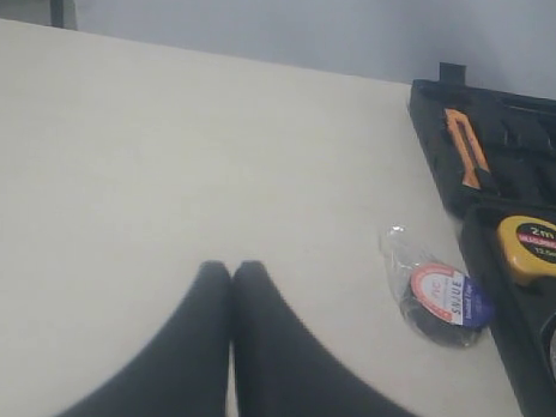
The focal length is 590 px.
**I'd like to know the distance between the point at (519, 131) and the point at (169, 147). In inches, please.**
11.7 in

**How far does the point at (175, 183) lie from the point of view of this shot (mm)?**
458 mm

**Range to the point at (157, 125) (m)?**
0.512 m

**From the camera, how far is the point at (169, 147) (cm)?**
48.9 cm

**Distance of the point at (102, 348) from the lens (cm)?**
37.0 cm

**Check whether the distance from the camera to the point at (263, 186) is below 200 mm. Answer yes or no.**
no

